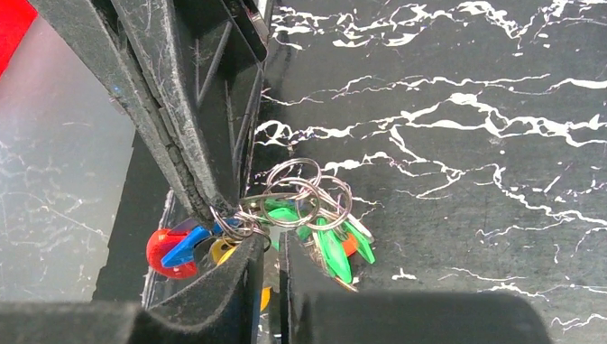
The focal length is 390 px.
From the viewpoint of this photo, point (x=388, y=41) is 38 cm away.
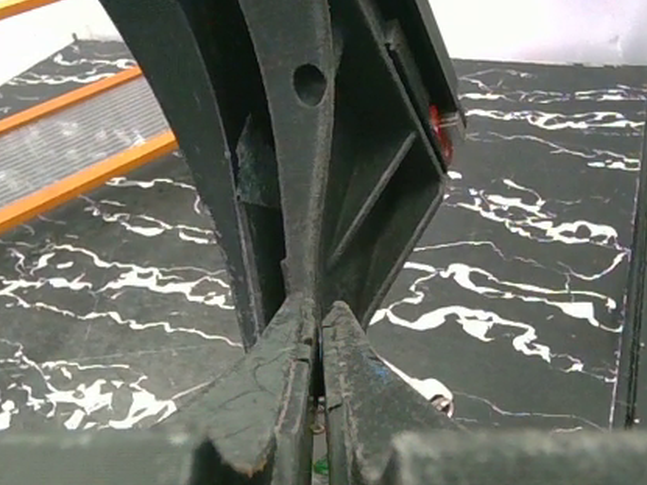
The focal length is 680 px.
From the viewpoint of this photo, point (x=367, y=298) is 18 cm away.
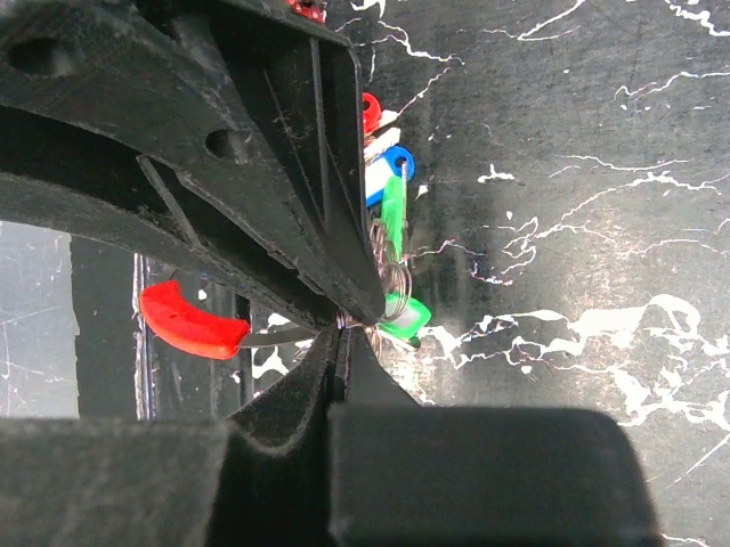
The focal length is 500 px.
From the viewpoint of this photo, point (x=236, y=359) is 28 cm away.
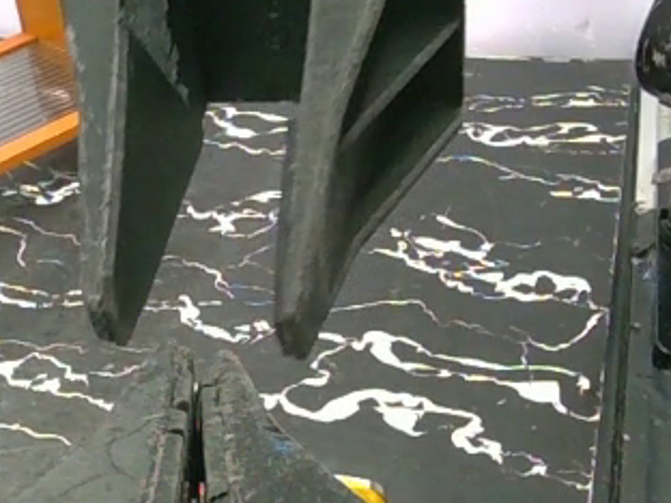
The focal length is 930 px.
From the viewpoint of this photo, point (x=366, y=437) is 40 cm away.
